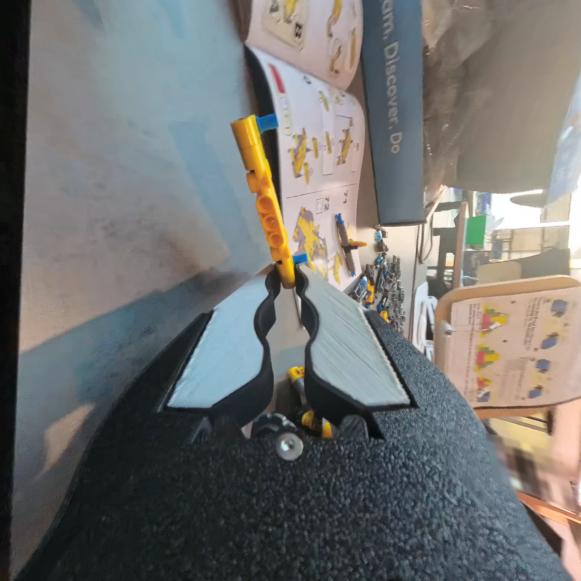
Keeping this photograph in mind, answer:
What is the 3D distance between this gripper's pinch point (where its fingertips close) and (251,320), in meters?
0.07

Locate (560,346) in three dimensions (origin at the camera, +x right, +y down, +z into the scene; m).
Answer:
(0.512, 0.106, 0.462)

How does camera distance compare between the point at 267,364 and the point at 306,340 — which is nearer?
the point at 267,364

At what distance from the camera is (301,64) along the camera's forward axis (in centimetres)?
16.7

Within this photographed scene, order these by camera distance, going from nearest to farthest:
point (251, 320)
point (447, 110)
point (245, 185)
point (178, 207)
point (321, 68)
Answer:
point (251, 320), point (178, 207), point (245, 185), point (321, 68), point (447, 110)

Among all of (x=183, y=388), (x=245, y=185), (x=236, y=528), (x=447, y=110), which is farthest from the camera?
(x=447, y=110)

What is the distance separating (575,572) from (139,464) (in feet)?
25.14

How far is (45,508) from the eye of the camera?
8.3cm

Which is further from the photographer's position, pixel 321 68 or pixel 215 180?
pixel 321 68

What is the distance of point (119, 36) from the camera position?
3.56 inches

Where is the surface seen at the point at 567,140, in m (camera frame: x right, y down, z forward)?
(0.231, -0.125, 0.204)

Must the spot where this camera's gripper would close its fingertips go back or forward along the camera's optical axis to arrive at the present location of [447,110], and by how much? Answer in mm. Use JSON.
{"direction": "forward", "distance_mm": 123}

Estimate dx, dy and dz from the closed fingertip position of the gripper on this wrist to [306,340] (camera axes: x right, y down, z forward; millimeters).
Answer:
(14, 57, 55)

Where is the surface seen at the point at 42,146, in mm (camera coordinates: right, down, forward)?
(-78, -45, 77)

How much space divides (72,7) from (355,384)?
0.493 ft

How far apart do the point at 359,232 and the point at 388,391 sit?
239 millimetres

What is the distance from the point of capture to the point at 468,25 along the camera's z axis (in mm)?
249

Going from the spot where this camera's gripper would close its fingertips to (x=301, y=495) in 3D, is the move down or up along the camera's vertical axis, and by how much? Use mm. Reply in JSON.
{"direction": "down", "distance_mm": 52}

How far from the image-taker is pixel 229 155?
133 mm

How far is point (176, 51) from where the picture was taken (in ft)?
0.35

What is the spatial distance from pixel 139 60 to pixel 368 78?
24.6 centimetres

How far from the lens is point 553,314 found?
1.433 feet

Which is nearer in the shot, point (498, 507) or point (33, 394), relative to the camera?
point (498, 507)

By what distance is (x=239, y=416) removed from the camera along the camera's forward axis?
6.8 centimetres

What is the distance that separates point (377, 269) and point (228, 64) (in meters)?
0.27

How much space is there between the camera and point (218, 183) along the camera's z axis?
12.8 cm

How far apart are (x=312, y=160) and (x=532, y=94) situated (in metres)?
0.23
